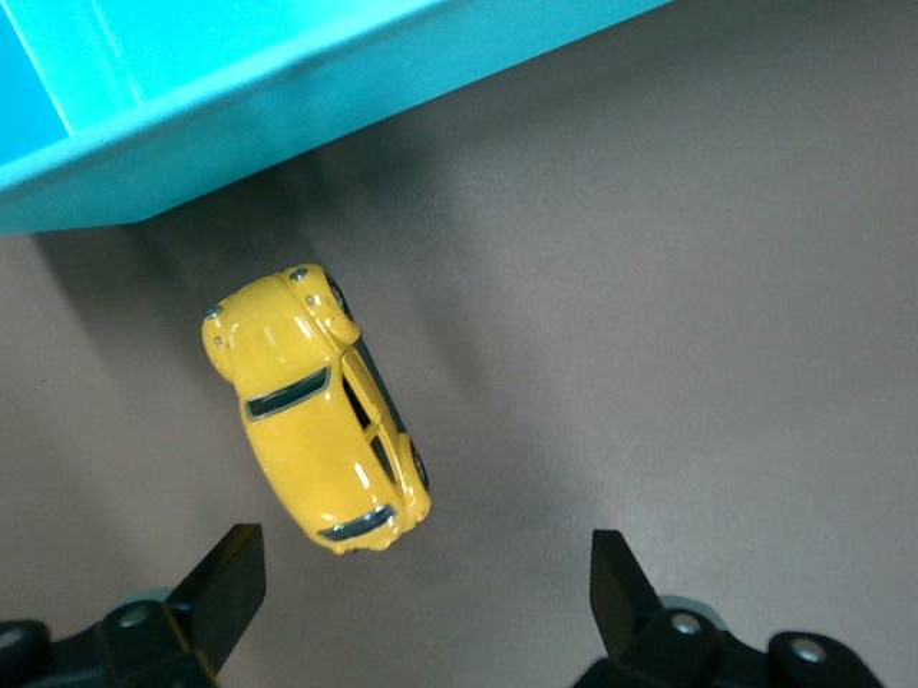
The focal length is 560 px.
[request] What's the span of the car along its longest direction? (Unit: mm) No need to be exact.
[reply] 104 mm
[request] I'm about to grab the car. How wide is it? (Unit: mm) No need to be exact.
[reply] 49 mm
[request] In this picture, how far from the camera is the car? (Unit: mm) No need to be exact.
[reply] 175 mm
